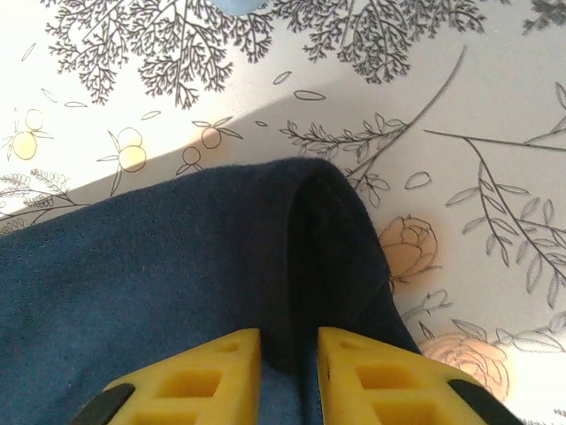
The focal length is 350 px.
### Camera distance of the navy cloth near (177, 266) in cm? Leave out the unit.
10.7

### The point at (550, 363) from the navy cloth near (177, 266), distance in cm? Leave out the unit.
10.9

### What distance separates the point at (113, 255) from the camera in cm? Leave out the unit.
11.3

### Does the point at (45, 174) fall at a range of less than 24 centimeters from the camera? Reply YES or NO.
YES.

